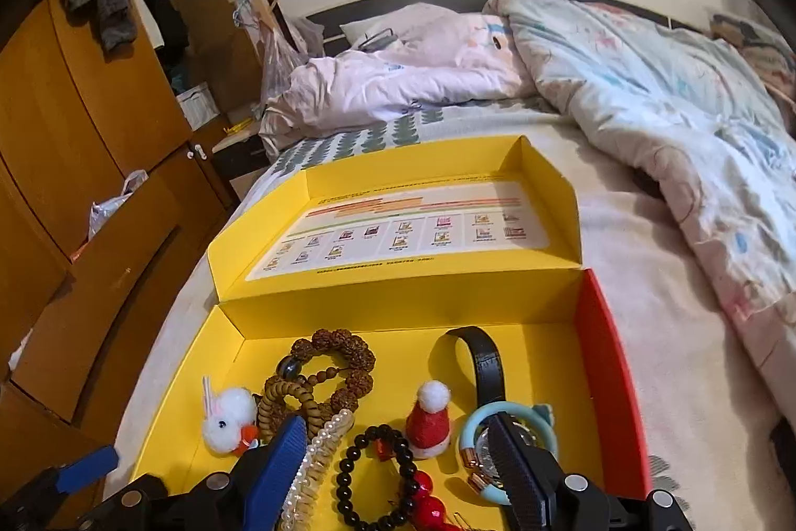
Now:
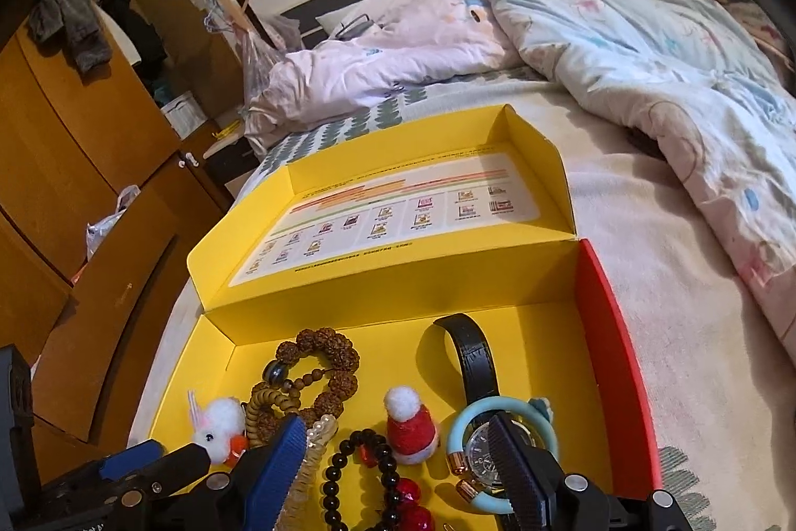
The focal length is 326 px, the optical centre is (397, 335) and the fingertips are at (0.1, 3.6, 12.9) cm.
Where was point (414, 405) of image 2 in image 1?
[444, 398]
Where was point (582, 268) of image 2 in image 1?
[585, 295]
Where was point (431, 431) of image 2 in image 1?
[446, 428]
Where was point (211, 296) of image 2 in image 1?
[226, 288]
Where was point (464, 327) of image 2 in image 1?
[478, 338]
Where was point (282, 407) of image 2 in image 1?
[302, 399]
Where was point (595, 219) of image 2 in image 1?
[596, 251]
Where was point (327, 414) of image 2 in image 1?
[345, 408]
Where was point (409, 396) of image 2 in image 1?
[441, 389]
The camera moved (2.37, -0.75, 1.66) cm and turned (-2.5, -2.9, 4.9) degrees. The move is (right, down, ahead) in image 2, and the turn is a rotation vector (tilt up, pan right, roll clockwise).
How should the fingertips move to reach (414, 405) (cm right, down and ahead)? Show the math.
Match in image 1: (444, 398)
Lens distortion: small
Corrected for the turn = (444, 398) rotated by (2.5, 2.9, -4.9) degrees = (465, 379)
Disparity in x = 465 - 414 = 51 px
Pixels from centre = 465 - 397 = 68 px
Depth = (focal length · move right - pixels from centre · move ahead) / disparity = (326 · 2.37 - 68 · 1.66) / 51 = (772.62 - 112.88) / 51 = 659.74 / 51 = 12.9 cm
Right of the camera = (x - centre x) · depth / focal length = (414 - 397) · 12.9 / 326 = 0.7 cm
Down from the camera = (y - centre y) · depth / focal length = (405 - 335) · 12.9 / 326 = 2.8 cm
From the fingertips = (right, down, depth) - fingertips = (0.7, 2.8, 12.9) - (0.1, 3.6, 12.9) = (0.6, -0.8, 0.0) cm
If I closed now, would that point be between the fingertips? yes
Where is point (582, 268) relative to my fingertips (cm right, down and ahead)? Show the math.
Match in image 1: (585, 295)
Lens distortion: too large to triangulate
Depth by eye ≈ 17.7 cm
Right of the camera ≈ 11.6 cm
Down from the camera ≈ -4.2 cm
From the fingertips = (right, down, depth) - fingertips = (11.6, -4.2, 17.7) - (0.1, 3.6, 12.9) = (11.5, -7.8, 4.8) cm
If I closed now, would that point be between the fingertips? no
